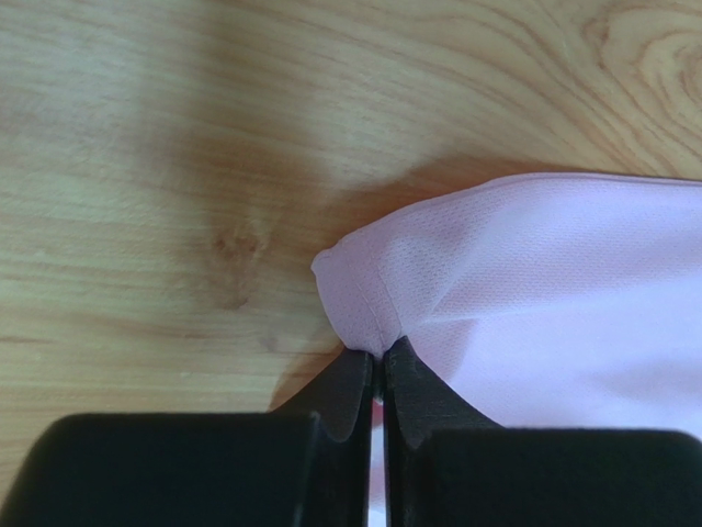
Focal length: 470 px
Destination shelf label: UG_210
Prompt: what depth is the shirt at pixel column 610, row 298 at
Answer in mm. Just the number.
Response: 170

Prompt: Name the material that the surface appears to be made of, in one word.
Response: Wood

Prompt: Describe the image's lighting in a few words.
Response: Soft light with gentle shadows

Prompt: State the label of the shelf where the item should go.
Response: The destination shelf label is UG_210.

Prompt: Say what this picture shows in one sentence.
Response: A dark two-fingered gripper is pinching the edge of a pale pink piece of fabric over a light wood-grain surface.

